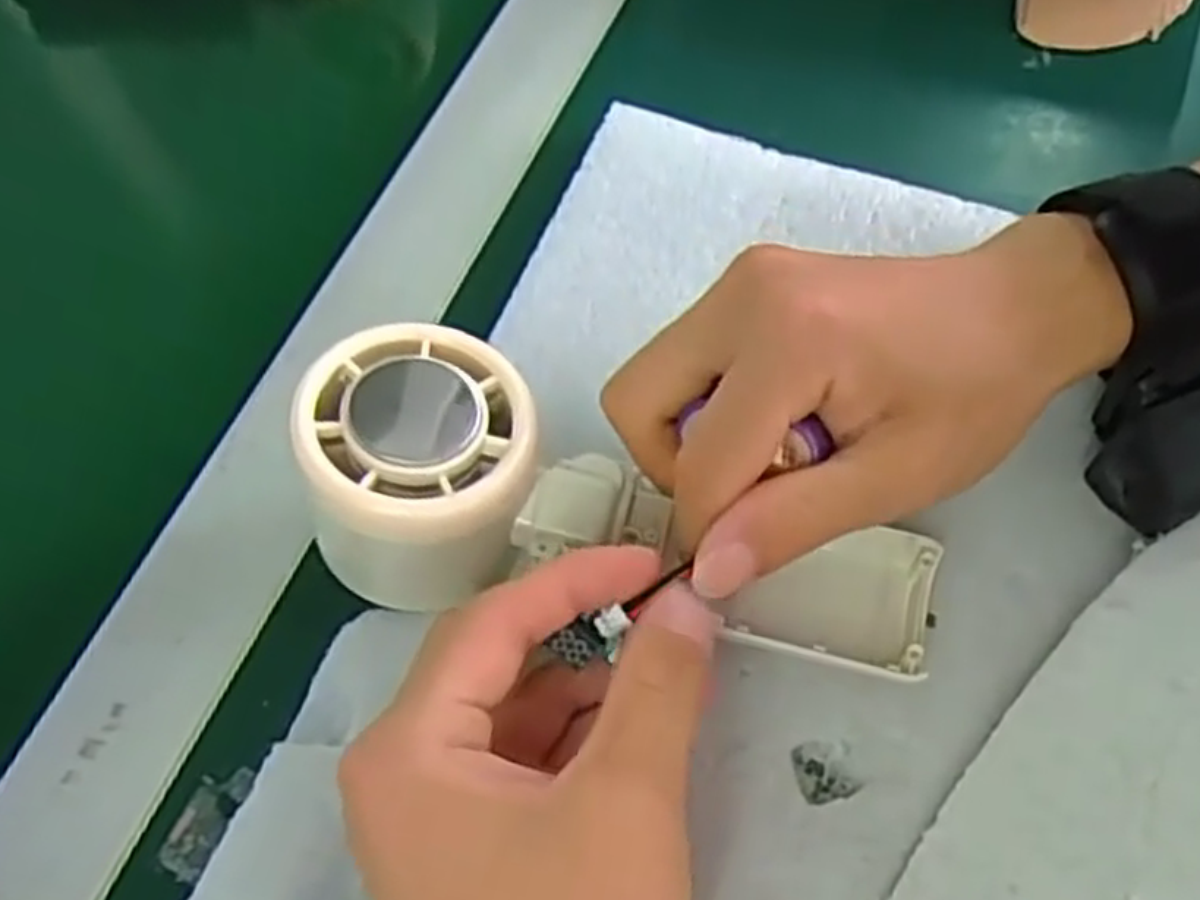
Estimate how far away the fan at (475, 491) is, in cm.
28.6
